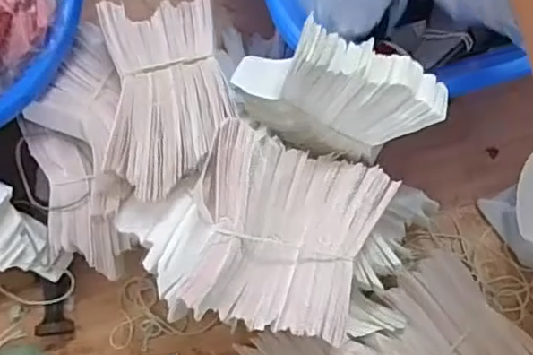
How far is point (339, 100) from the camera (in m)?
0.419
